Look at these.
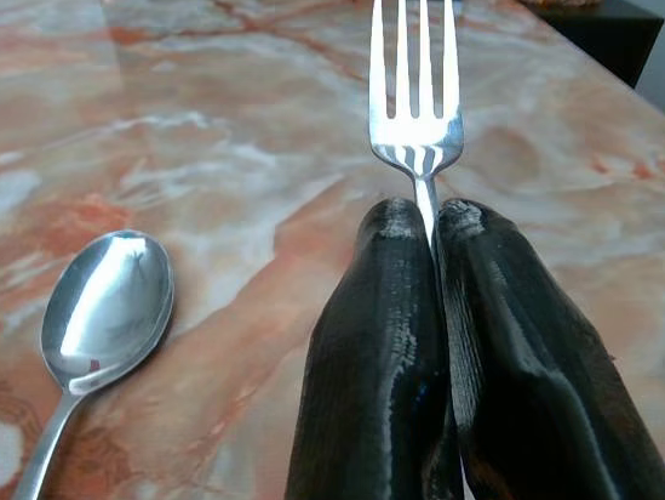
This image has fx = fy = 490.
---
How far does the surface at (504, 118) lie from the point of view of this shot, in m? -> 0.319 m.
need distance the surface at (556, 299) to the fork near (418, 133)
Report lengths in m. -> 0.069 m.
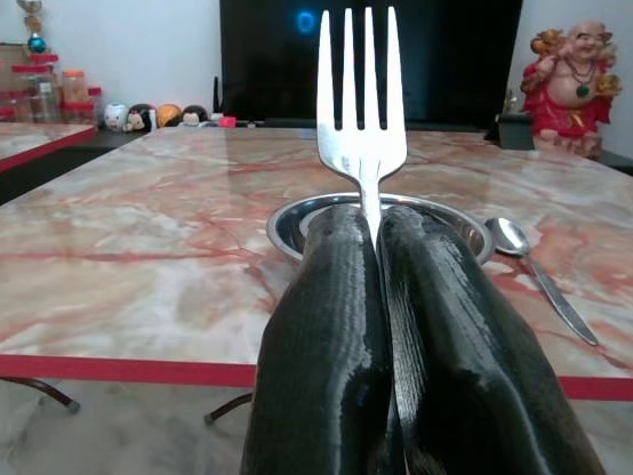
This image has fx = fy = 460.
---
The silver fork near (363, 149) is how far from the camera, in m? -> 0.119 m.
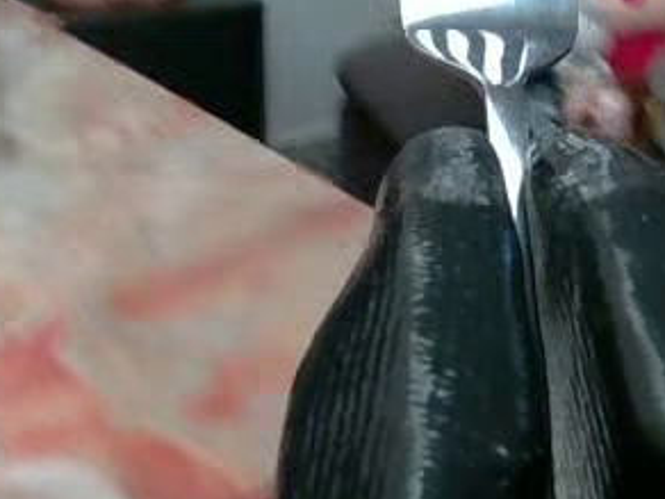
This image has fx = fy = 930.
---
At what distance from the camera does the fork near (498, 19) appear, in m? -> 0.111 m.
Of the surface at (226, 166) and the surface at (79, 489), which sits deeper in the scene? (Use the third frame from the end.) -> The surface at (226, 166).
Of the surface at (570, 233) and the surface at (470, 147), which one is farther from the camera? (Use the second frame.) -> The surface at (470, 147).
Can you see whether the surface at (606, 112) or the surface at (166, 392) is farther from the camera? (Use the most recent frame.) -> The surface at (606, 112).
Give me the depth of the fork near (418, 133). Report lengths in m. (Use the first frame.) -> 0.124 m.
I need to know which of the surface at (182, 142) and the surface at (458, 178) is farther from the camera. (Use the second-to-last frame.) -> The surface at (182, 142).
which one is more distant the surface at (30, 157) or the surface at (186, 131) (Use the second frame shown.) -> The surface at (186, 131).
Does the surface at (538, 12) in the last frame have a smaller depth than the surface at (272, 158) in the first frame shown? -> Yes.
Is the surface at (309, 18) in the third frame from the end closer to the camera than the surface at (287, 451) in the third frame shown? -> No.
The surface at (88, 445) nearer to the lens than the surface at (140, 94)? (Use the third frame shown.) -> Yes.
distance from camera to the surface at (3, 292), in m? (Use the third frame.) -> 0.366 m.
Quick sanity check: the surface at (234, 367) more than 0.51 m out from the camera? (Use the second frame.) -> No.
